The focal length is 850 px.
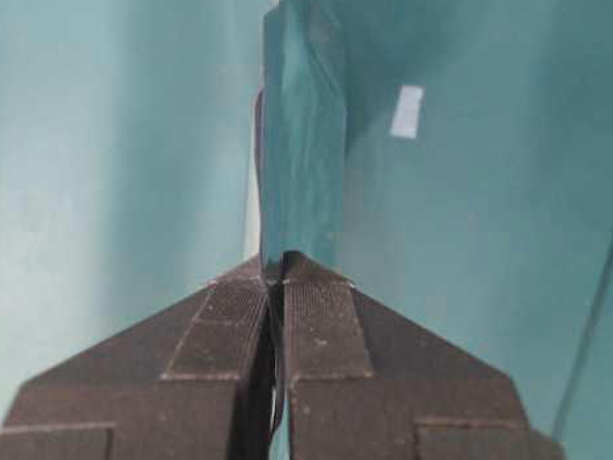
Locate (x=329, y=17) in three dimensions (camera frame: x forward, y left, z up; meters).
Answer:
(0.281, -0.008, 0.070)

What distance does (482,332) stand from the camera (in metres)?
0.327

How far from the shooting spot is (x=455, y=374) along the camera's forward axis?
0.091 m

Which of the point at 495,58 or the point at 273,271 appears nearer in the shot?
the point at 273,271

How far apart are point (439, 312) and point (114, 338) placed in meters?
0.232

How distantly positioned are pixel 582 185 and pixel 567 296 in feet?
0.145

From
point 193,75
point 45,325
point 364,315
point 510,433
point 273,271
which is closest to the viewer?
point 510,433

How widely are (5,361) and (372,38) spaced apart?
0.184 m

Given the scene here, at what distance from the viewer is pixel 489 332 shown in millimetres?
327

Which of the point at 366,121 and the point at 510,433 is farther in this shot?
the point at 366,121

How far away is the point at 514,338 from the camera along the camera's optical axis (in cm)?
32.8

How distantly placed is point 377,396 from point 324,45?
0.669ft

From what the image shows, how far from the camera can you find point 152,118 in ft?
0.963

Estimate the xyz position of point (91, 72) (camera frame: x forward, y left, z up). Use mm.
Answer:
(287, 73, 53)

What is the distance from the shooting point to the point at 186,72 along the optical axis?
288 mm

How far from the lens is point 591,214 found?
31.0cm

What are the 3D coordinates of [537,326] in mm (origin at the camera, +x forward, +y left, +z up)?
(327, -89, -37)

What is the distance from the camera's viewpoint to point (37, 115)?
0.292 meters

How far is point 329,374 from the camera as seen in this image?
9.3 cm

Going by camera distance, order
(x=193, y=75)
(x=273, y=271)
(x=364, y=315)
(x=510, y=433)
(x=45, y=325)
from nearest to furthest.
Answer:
(x=510, y=433)
(x=364, y=315)
(x=273, y=271)
(x=193, y=75)
(x=45, y=325)

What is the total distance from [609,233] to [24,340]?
22.3 centimetres

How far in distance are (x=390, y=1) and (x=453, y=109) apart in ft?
0.140

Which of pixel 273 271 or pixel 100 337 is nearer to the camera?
pixel 273 271
